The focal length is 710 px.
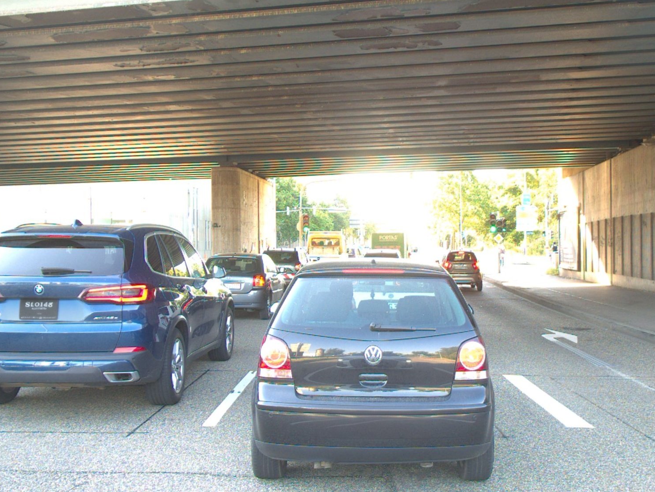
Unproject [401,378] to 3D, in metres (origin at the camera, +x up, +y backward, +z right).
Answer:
(-0.76, -4.31, 0.45)

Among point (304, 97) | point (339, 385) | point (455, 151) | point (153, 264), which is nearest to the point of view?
point (339, 385)

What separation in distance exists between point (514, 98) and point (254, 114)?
7.06 meters

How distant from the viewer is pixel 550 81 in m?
16.2

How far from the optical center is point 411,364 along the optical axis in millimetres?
4333

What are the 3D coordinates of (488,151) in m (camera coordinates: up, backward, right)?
(3.60, -28.25, 6.41)

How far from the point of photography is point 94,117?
66.8ft

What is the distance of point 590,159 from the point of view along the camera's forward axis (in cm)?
3122

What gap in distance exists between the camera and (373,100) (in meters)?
18.4

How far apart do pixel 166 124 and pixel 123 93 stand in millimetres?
4265

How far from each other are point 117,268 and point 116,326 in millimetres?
487

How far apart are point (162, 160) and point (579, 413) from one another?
27.5 m

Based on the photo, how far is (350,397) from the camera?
4.38 meters

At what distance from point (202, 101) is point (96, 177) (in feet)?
69.1

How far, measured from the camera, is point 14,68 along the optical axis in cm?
1487

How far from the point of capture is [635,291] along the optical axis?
71.1 feet

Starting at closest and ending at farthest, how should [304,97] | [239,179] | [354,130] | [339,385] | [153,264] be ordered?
[339,385]
[153,264]
[304,97]
[354,130]
[239,179]

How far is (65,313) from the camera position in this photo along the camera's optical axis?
632cm

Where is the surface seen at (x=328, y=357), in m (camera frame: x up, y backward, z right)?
(-0.65, -4.37, 0.01)

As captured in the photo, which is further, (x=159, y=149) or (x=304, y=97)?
(x=159, y=149)

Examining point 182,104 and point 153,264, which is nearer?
point 153,264

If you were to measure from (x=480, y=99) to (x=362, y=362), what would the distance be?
48.2 feet

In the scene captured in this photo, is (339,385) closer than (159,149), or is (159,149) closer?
(339,385)
